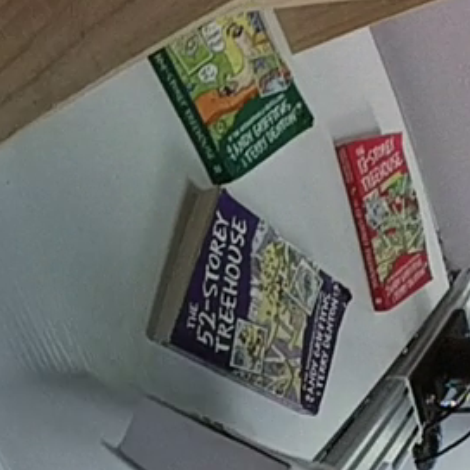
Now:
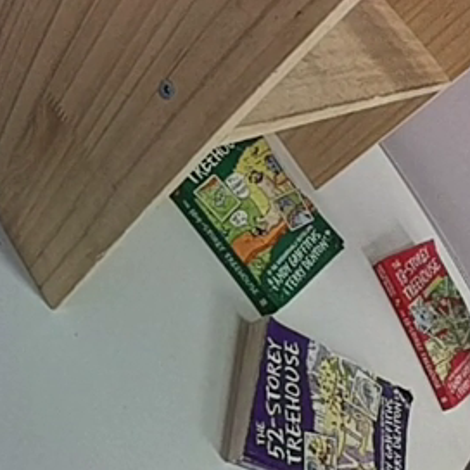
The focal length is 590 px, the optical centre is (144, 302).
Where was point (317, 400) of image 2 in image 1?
[255, 285]
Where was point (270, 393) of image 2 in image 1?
[209, 272]
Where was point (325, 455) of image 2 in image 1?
[254, 346]
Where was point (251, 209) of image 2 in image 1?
[223, 66]
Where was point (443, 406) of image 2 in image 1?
[376, 308]
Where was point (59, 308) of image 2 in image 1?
out of view
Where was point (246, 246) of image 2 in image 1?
[210, 105]
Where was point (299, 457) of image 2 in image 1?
[228, 345]
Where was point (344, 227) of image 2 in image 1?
[316, 102]
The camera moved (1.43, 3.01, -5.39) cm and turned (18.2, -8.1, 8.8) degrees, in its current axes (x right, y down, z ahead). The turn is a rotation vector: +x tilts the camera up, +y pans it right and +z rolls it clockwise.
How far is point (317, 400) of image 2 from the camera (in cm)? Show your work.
In image 1: (255, 285)
Lens distortion: too large to triangulate
Estimated depth ≈ 50.2 cm
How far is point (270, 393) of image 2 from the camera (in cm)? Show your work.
In image 1: (209, 272)
Lens distortion: small
Corrected for the turn = (209, 272) rotated by (-18.2, 8.1, -8.8) degrees = (309, 447)
Parallax in y = 447 - 393 = 54 px
Pixels from centre = 447 - 302 = 145 px
Depth = (focal length * move down - pixels from centre * move ahead) / parallax = (590 * 3.01 - 145 * (-5.39)) / 54 = (1775.9 - (-781.55)) / 54 = 2557.45 / 54 = 47.4 cm
